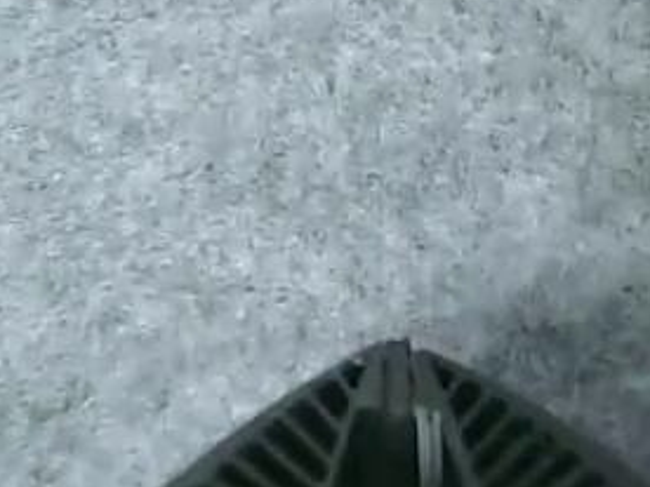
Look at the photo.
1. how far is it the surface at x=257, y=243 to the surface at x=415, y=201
About 2.7 cm.
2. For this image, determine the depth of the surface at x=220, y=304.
About 17.9 cm.
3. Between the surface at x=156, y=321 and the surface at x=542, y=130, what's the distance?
About 7.2 cm.
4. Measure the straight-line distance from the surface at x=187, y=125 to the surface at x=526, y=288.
About 6.7 cm.
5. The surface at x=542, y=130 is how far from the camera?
About 18.0 cm.
